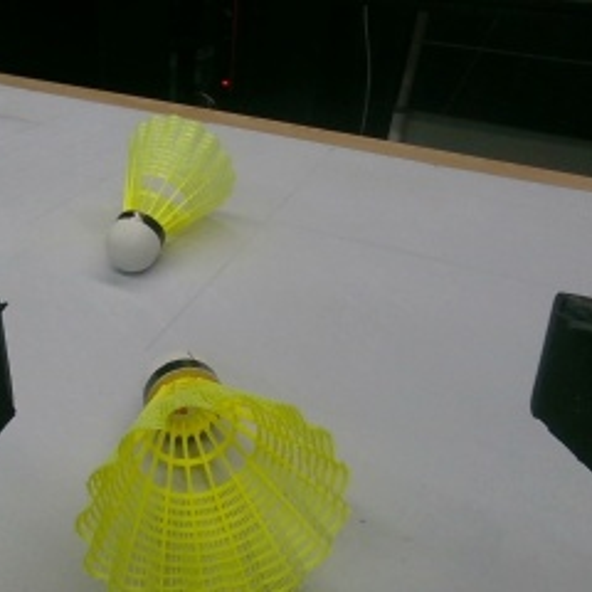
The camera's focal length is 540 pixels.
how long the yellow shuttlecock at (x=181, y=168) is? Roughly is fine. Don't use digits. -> seven centimetres
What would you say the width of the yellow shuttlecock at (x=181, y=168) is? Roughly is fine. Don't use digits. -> five centimetres
